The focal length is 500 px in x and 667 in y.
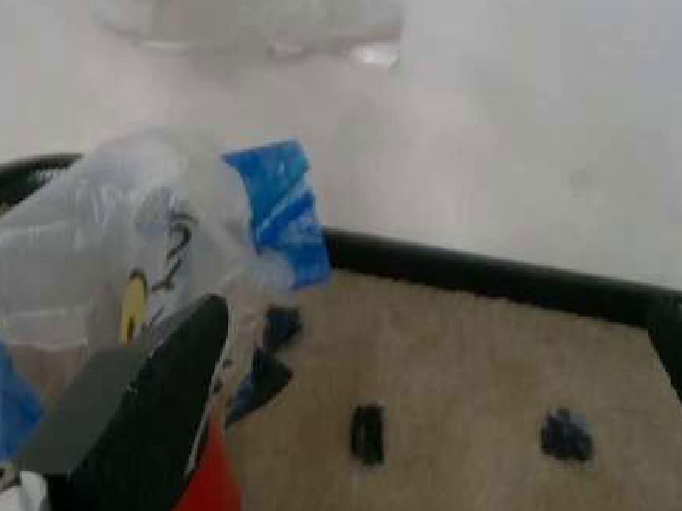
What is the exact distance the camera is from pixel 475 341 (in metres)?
0.603

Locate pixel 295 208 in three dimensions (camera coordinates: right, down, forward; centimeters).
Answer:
(-3.5, -2.7, 40.6)

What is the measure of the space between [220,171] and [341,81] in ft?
0.721

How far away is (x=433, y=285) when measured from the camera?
2.121 ft

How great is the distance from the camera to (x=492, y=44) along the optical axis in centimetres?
47.4

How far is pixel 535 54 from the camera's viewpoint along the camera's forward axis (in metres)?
0.468

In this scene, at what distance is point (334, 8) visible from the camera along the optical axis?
495mm

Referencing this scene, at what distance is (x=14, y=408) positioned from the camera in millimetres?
228

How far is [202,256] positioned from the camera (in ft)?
1.082

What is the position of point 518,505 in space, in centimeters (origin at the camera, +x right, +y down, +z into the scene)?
(18.2, 19.2, 48.9)

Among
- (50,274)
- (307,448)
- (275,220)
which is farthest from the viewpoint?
(307,448)

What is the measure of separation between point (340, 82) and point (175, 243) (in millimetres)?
270

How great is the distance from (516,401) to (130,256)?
42.8cm

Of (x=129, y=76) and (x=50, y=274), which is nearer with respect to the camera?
(x=50, y=274)

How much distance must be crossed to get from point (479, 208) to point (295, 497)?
1.037 ft

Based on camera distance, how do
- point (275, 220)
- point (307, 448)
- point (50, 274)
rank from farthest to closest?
point (307, 448), point (275, 220), point (50, 274)

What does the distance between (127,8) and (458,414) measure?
455 mm

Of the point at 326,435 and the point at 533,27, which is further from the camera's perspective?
the point at 326,435

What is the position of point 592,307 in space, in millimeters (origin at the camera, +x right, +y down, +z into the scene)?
(315, 48, 601)

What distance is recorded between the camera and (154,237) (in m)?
0.313

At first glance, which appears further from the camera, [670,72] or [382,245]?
[382,245]

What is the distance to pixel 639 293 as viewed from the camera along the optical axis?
57.9 centimetres
